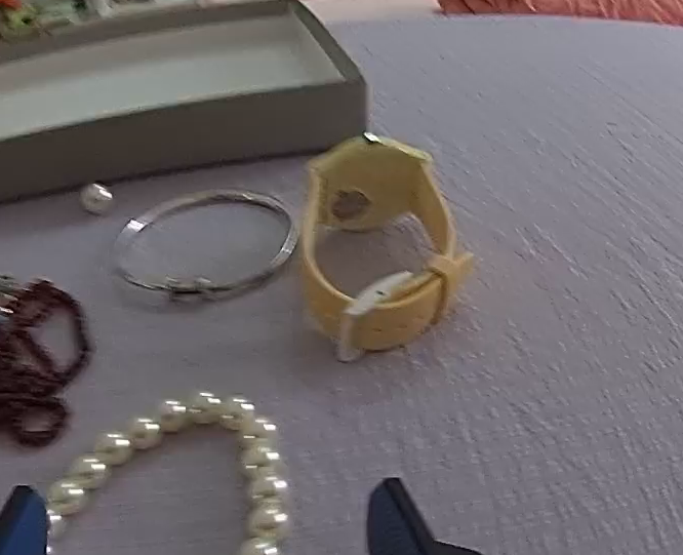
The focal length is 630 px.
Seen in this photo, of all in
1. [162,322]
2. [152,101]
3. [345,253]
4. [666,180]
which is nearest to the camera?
[162,322]

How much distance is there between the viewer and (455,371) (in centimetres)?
18.5

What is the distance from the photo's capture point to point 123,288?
0.219m

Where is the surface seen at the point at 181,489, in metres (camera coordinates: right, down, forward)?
(-0.040, 0.054, 0.152)

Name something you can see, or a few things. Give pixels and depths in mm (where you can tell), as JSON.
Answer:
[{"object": "yellow watch", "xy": [382, 250], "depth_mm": 234}, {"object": "thin silver bangle", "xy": [206, 259]}, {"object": "empty grey tray", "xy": [66, 158], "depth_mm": 268}, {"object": "dark red bead strand", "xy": [23, 362]}]

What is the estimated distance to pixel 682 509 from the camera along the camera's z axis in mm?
143

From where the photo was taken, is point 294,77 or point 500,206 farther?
point 294,77

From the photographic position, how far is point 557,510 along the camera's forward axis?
14.5 centimetres

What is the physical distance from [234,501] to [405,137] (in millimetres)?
213

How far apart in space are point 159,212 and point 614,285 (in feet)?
0.603

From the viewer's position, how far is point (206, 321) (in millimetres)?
204

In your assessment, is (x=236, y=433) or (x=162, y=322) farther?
(x=162, y=322)

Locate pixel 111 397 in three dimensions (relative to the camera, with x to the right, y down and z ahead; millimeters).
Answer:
(-68, 36, 177)

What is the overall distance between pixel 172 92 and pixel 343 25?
0.584 ft

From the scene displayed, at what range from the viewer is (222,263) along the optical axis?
9.09 inches

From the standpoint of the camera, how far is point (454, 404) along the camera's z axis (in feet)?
0.573

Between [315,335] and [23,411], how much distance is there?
0.307ft

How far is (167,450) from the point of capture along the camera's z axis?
0.532ft
